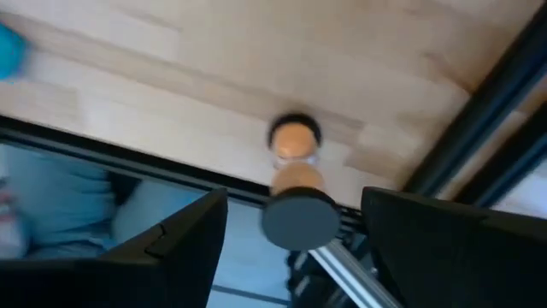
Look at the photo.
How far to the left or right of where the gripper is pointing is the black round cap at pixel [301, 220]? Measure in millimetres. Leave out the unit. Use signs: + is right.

5

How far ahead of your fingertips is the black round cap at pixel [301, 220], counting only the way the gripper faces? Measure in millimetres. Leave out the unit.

38

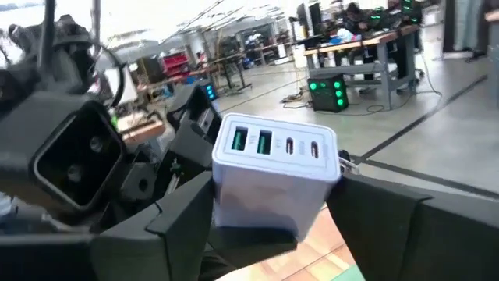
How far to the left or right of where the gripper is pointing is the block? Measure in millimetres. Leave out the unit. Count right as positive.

-2

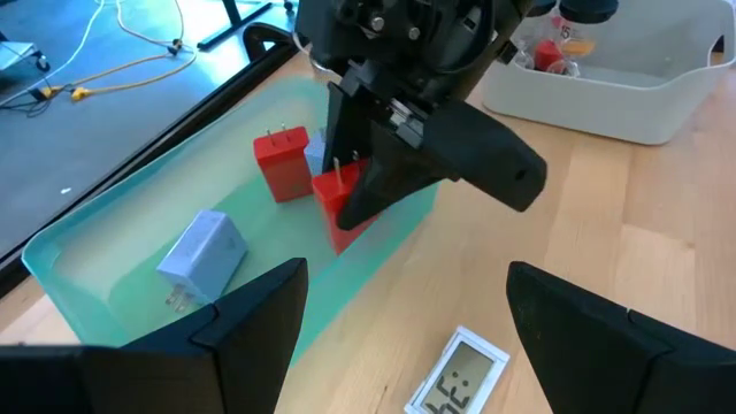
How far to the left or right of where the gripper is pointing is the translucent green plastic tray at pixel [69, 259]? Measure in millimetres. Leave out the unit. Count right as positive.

-228

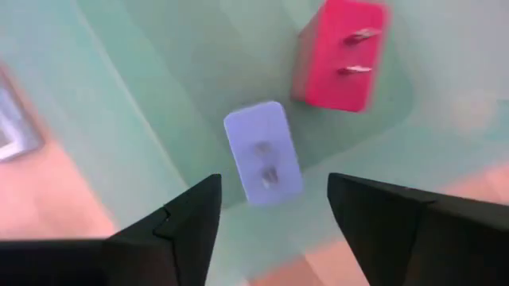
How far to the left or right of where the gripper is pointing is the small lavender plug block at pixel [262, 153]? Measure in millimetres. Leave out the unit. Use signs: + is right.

-7

